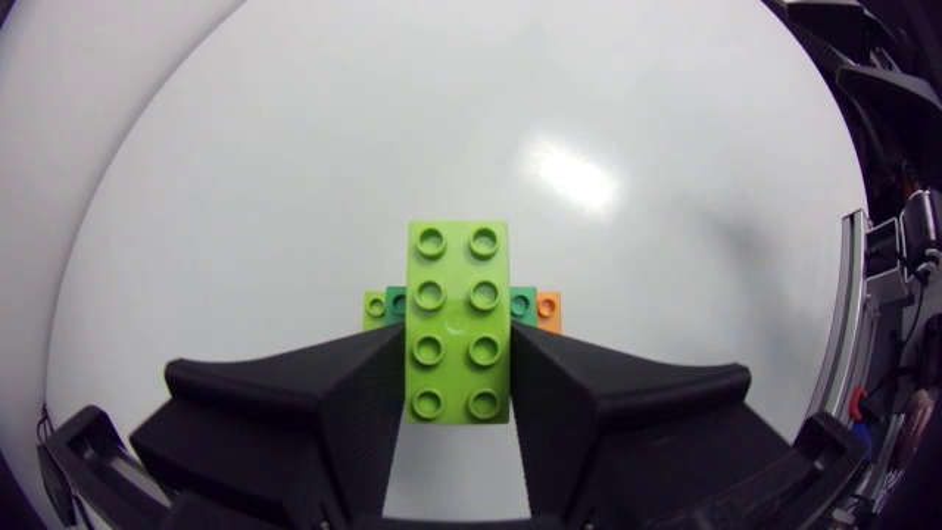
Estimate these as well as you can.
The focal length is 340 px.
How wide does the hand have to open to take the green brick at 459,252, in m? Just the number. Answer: 0.030
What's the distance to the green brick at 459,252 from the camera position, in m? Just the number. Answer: 0.100
